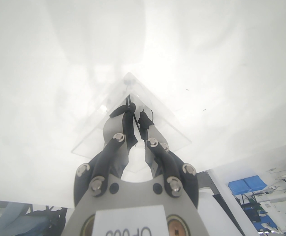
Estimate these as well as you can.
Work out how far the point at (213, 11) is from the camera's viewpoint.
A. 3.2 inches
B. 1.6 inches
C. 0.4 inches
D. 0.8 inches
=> A. 3.2 inches
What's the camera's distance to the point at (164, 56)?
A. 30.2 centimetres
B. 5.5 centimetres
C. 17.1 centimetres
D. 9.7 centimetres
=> D. 9.7 centimetres
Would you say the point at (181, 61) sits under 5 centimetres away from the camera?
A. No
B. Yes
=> A. No
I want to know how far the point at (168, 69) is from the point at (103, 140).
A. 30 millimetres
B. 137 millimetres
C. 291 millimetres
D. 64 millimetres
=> B. 137 millimetres
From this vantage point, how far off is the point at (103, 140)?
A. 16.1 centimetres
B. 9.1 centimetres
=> A. 16.1 centimetres
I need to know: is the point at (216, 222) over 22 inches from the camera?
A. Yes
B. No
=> B. No
